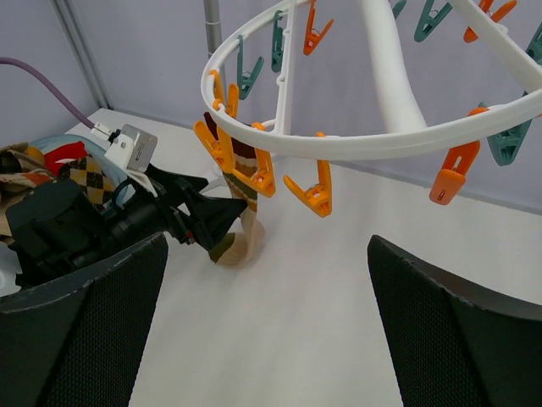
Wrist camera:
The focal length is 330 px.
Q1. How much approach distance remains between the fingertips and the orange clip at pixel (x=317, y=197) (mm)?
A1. 75 millimeters

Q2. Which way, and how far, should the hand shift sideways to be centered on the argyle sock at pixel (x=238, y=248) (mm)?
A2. Left 54 millimeters

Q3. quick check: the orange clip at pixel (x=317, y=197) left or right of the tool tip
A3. Right

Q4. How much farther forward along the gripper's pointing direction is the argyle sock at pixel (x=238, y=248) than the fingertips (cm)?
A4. 21.2 centimeters

